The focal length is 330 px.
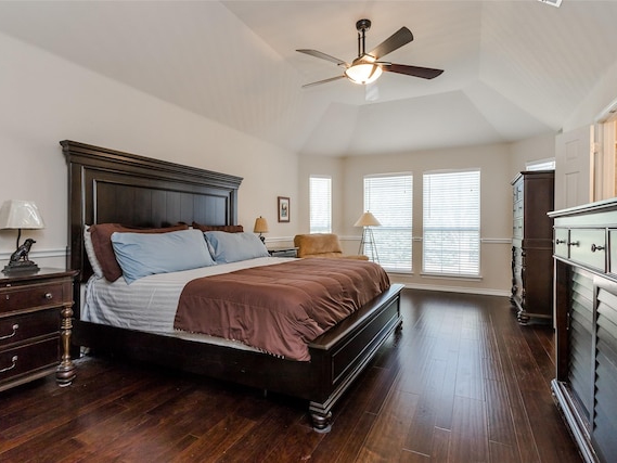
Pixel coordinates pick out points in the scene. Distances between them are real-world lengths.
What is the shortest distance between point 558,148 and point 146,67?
428 centimetres

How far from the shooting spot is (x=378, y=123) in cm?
567

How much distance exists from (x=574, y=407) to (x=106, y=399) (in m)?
2.80

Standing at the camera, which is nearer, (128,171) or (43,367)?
(43,367)

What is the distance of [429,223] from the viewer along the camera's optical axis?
6.07 m

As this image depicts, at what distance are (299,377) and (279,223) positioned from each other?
4.00 m

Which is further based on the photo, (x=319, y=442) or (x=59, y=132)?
(x=59, y=132)

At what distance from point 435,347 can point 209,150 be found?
3537 millimetres

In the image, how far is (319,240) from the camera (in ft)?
19.2

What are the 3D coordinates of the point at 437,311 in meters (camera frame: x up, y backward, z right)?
(-1.08, -4.47, 1.74)

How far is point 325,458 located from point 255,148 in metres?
4.43

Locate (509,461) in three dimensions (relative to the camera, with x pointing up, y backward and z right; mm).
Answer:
(-1125, -1620, 983)

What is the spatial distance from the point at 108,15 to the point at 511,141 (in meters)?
5.63

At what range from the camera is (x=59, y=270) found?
2537 mm

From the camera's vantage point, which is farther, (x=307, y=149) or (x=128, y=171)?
(x=307, y=149)

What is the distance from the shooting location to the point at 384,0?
9.53ft

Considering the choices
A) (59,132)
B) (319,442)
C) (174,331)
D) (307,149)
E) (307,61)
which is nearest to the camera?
(319,442)

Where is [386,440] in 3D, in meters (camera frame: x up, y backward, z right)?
(-1.12, -1.79, 0.42)

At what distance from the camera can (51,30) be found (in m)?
2.62

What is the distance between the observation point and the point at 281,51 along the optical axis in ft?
12.7

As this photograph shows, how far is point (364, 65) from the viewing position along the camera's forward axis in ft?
9.66

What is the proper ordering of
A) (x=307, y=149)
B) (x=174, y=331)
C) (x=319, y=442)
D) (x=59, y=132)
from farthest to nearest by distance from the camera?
1. (x=307, y=149)
2. (x=59, y=132)
3. (x=174, y=331)
4. (x=319, y=442)

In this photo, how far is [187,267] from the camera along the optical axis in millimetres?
3005
